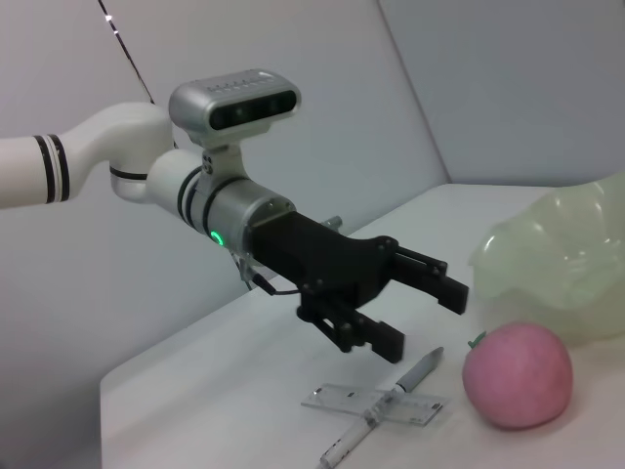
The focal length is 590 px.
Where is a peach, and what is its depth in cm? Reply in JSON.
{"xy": [517, 377], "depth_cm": 34.8}
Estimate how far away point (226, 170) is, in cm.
44.6
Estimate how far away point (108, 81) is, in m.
0.795
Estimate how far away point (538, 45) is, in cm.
66.8
